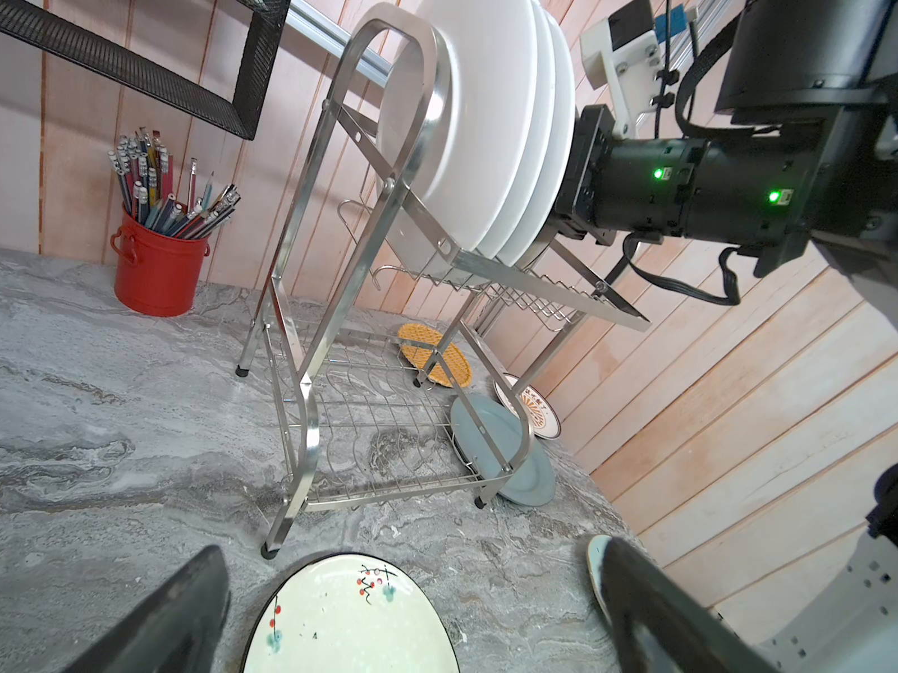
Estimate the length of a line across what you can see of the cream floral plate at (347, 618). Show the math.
Physical size ≈ 17.2 cm
Edge pixels: (261, 613), (436, 613)
Apparent size = 436 - 261 = 175 px
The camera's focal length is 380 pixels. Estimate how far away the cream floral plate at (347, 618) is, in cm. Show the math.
Distance = focal length * physical size / apparent size = 380 * 17.2 / 175 = 37.3 cm
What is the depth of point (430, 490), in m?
0.512
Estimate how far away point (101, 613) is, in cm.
27.9
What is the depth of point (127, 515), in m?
0.331
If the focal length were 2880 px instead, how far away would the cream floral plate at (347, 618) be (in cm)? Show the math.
Distance = focal length * physical size / apparent size = 2880 * 17.2 / 175 = 283.1 cm
